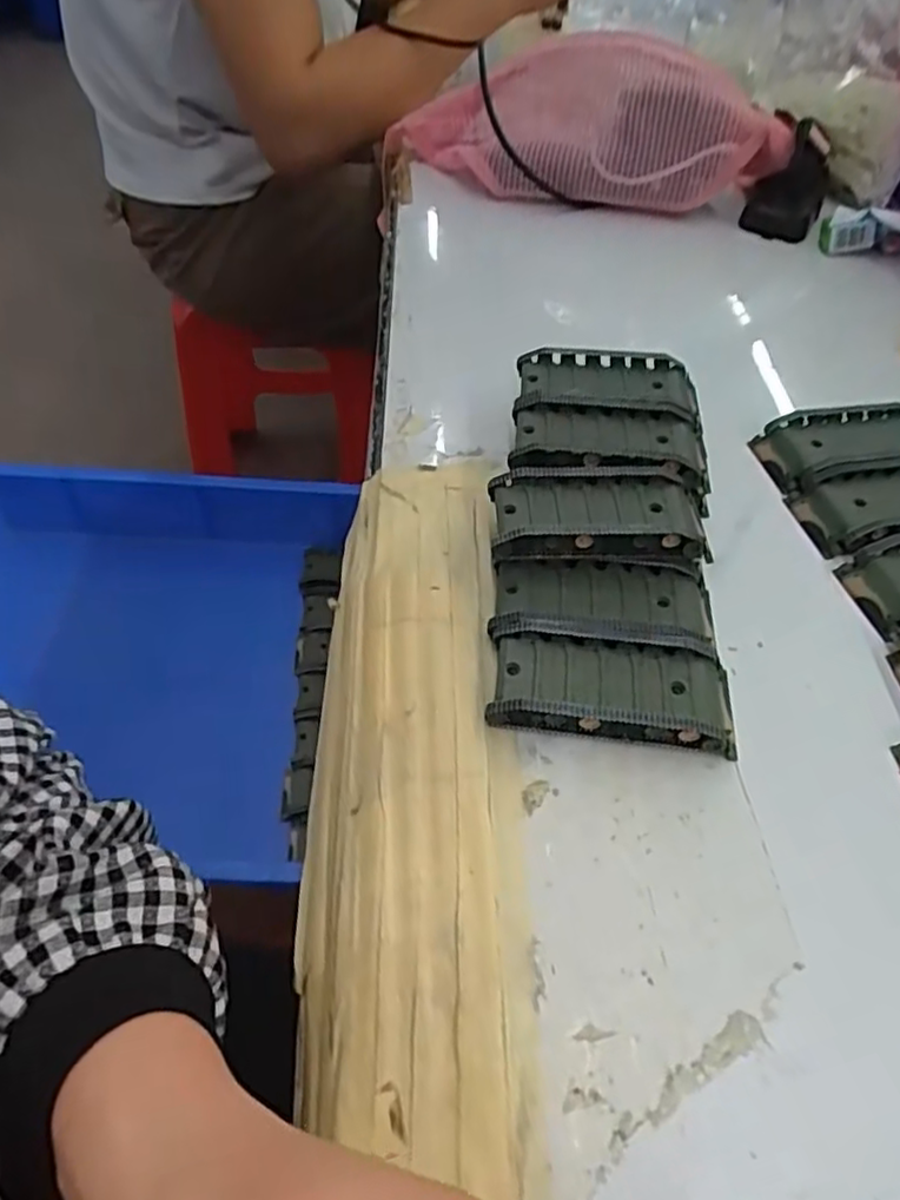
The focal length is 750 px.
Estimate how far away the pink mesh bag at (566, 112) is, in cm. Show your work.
Opposite edges: (394, 125), (787, 162)
Real size ≈ 30.9 cm
Apparent size = √((787 − 394)² + (162 − 125)²) = 395 px
Distance = focal length × real size ÷ apparent size = 750 × 30.9 ÷ 395 = 58.7 cm
